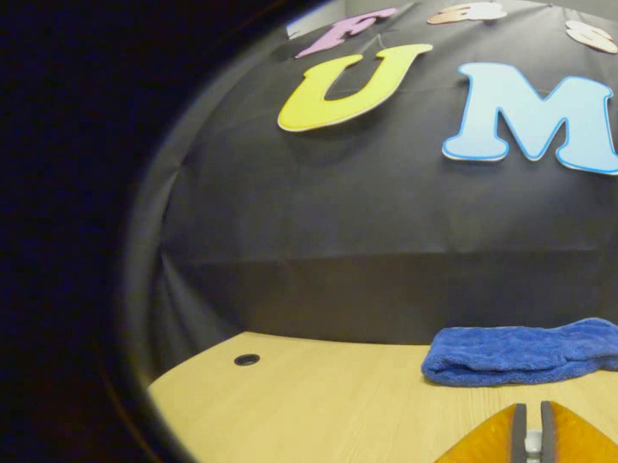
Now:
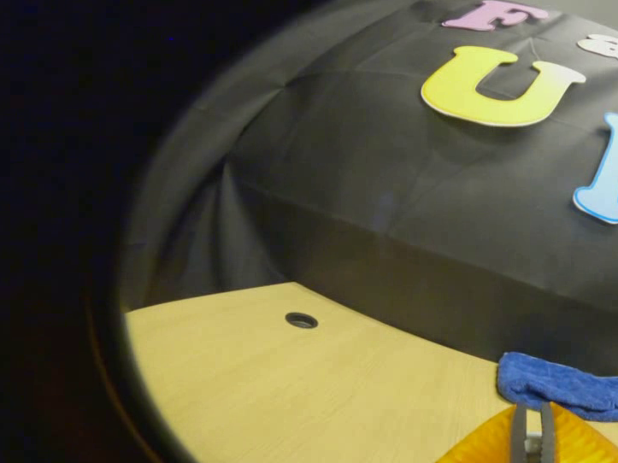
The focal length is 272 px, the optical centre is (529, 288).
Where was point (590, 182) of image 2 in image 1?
[457, 130]
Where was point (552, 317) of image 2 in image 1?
[471, 279]
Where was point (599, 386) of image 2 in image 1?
[549, 339]
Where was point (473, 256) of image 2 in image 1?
[366, 246]
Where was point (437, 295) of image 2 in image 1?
[351, 296]
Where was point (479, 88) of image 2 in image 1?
[327, 95]
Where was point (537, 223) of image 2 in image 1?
[414, 190]
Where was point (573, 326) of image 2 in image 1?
[498, 282]
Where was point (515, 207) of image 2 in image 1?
[388, 183]
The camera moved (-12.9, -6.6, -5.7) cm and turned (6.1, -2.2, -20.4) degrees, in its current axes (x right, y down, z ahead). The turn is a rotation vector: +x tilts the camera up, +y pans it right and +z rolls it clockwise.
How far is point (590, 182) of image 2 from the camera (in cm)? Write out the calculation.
In image 1: (457, 130)
Lens distortion: too large to triangulate
Depth by eye ~ 52.8 cm
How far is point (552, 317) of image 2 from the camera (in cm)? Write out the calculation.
In image 1: (471, 279)
Lens distortion: small
With the camera's turn undone = (471, 279) rotated by (-6.1, 2.2, 20.4) degrees = (483, 290)
Parallax in x = 483 - 552 = -69 px
Pixels from centre = 483 - 529 = -46 px
Depth = (focal length * move right - pixels from centre * move ahead) / parallax = (272 * (-12.9) - (-46) * (-5.7)) / (-69) = (-3508.8 - 262.2) / (-69) = -3771 / (-69) = 54.7 cm
